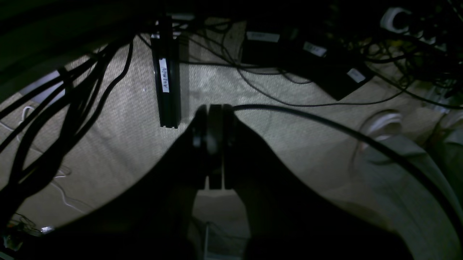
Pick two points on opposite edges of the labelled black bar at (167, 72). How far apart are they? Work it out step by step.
Actual size ≈ 6.8 cm
Endpoints: (154, 73), (179, 72)
Size in pixels = √((179 − 154)² + (73 − 72)²) = 25 px
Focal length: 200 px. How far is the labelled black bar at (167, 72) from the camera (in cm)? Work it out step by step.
Distance from the camera = focal length × actual size / size in pixels = 200 × 6.8 / 25 = 54.4 cm
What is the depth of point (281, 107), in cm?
67.5
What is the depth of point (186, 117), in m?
0.713
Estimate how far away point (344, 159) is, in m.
0.820
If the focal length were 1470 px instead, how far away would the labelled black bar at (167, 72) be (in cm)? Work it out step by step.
Distance from the camera = focal length × actual size / size in pixels = 1470 × 6.8 / 25 = 399.8 cm
